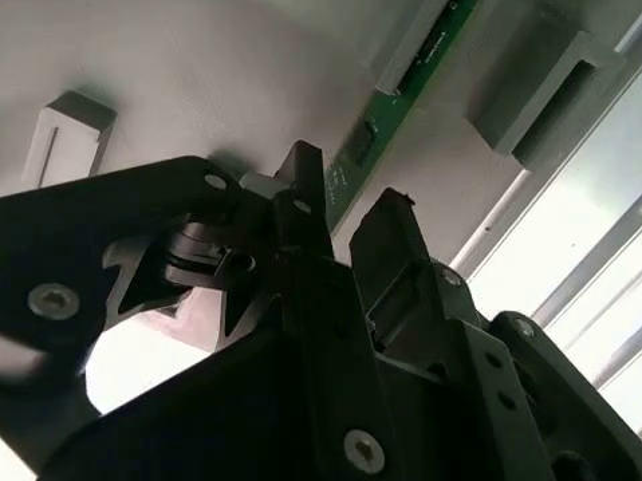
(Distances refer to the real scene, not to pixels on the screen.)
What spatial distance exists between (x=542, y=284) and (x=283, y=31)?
0.130 m

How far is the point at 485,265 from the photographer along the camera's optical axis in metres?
0.194

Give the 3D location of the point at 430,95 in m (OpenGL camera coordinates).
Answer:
(0.032, 0.042, -0.155)

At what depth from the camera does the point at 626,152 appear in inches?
6.74

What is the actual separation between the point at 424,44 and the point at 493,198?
2.49 inches

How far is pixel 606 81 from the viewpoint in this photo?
0.131 meters

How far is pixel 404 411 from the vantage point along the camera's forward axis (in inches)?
3.33

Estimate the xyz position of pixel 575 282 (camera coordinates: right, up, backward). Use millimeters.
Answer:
(94, -15, -198)

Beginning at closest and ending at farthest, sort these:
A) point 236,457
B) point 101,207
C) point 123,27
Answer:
1. point 236,457
2. point 101,207
3. point 123,27

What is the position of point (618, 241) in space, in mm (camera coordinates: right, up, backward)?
(105, 0, -189)

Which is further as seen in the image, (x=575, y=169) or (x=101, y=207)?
(x=575, y=169)

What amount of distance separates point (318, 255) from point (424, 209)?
82 millimetres

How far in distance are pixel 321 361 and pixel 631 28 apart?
0.141 metres

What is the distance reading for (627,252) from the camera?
0.191 metres

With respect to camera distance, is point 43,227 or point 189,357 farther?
point 189,357

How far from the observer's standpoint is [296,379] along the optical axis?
2.98 inches

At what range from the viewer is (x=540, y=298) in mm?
201

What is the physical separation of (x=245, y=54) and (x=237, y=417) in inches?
4.32

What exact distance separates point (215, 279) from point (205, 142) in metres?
0.065

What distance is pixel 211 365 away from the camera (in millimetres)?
77

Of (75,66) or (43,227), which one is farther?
(75,66)

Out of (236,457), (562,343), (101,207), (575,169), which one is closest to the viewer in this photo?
(236,457)

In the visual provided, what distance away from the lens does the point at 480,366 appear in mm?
91
